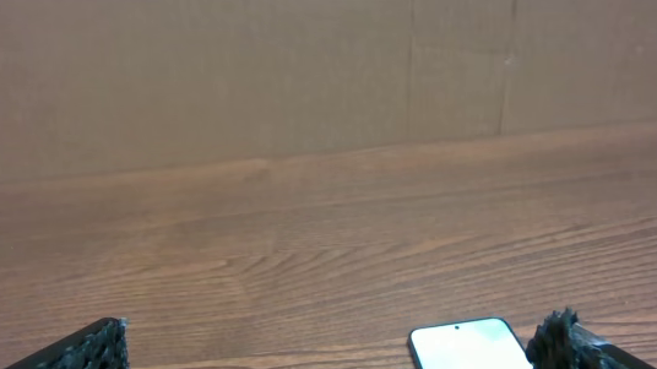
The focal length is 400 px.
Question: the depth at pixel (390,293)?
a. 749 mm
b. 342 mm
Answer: b

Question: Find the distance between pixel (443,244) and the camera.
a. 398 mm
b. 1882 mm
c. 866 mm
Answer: a

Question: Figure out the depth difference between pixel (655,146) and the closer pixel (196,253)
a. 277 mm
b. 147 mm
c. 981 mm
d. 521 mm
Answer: b

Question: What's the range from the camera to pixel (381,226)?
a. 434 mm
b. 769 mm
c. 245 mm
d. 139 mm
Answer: a

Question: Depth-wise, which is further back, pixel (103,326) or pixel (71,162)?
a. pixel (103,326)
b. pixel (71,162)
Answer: b

